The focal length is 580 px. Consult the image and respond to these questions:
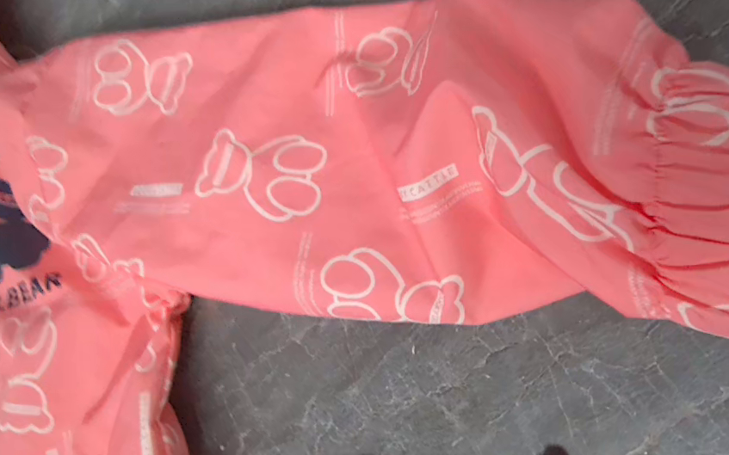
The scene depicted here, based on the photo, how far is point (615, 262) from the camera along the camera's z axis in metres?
0.169

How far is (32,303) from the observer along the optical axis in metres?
0.399

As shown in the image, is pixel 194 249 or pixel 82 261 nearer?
pixel 194 249

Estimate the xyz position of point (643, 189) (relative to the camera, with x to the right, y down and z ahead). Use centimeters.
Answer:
(8.6, -1.1, 16.6)

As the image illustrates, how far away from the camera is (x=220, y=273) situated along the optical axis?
288 mm

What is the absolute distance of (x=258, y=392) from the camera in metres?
0.314

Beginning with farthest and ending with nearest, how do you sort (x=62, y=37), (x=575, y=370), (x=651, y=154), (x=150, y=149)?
1. (x=62, y=37)
2. (x=150, y=149)
3. (x=575, y=370)
4. (x=651, y=154)

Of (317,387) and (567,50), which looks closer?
(567,50)

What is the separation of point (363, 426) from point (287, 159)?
0.122m

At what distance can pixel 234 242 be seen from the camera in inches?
11.23

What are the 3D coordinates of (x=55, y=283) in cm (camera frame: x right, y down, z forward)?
(-18.5, 3.0, 39.2)

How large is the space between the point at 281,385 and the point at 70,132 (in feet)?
0.608

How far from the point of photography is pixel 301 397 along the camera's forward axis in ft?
0.978

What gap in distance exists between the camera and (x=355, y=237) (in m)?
0.257

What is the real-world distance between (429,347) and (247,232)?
98 mm

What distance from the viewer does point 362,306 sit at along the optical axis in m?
0.254

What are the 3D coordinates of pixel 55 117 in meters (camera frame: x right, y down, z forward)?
(-0.178, -0.062, 0.369)

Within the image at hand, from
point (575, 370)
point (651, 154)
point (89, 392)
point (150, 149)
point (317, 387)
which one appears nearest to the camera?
point (651, 154)

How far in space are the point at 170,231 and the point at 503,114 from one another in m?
0.189

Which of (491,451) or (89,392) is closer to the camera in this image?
(491,451)

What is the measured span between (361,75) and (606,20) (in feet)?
0.408

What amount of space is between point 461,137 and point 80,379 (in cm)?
28.2

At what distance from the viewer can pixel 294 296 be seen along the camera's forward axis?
0.267 meters
